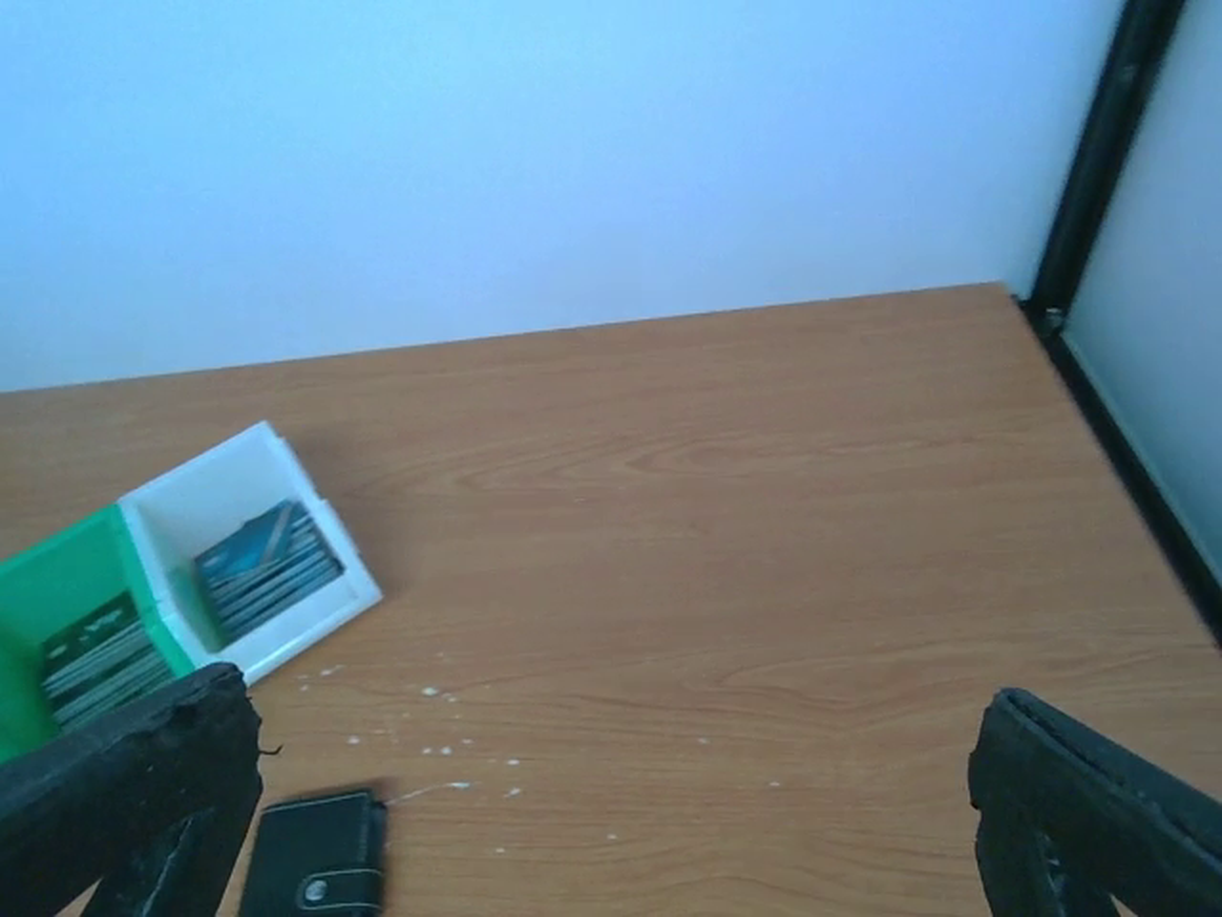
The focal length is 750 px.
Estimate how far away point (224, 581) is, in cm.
57.0
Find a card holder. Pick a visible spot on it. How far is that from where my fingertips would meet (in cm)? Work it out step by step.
Where the fingertips would meet: at (621, 709), depth ≈ 9.6 cm
Card holder: at (316, 860), depth ≈ 41.4 cm
Ahead = object depth − fingertip depth = 41.4 − 9.6 = 31.8 cm
Right of the fingertips ≈ -16.6 cm
Down from the fingertips ≈ 19.4 cm
Total distance = √(ahead² + right² + down²) = √(31.8² + (-16.6)² + 19.4²) = 40.8 cm
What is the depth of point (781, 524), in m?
0.548
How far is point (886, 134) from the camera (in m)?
0.612
